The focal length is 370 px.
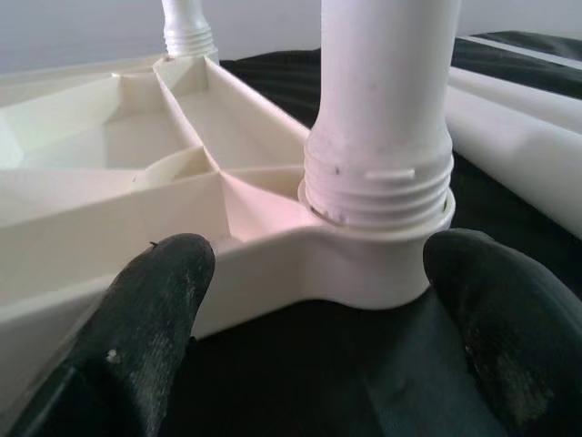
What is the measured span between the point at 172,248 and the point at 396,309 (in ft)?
0.305

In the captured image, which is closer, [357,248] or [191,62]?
[357,248]

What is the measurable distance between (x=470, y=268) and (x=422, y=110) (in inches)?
1.98

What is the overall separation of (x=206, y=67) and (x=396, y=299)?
309mm

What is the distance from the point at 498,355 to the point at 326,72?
0.277 ft

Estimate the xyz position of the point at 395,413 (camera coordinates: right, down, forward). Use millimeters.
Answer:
(33, 61, 111)

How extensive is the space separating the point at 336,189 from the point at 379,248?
0.025 m

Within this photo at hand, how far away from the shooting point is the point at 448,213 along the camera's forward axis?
12.9cm

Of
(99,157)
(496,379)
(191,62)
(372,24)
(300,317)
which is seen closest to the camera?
(496,379)

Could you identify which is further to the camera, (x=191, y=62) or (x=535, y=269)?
(x=191, y=62)

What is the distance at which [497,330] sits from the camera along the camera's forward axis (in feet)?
0.220

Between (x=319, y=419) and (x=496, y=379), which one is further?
(x=319, y=419)

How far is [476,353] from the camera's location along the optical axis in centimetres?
7.3

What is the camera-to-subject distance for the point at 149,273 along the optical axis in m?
0.072

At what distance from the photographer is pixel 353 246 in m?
0.126

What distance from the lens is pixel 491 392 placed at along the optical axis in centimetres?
6.9

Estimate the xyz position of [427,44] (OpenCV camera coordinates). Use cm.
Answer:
(3.7, -4.5, 9.6)

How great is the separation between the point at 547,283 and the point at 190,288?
7.1 centimetres

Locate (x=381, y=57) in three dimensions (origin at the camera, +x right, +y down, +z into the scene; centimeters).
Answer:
(2.5, -4.2, 9.8)

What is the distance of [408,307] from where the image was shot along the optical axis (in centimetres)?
14.0

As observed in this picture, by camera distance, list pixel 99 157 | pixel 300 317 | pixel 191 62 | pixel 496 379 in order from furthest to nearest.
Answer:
pixel 191 62 > pixel 99 157 > pixel 300 317 > pixel 496 379

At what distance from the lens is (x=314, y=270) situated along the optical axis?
13.8 centimetres

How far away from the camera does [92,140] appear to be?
28.3cm
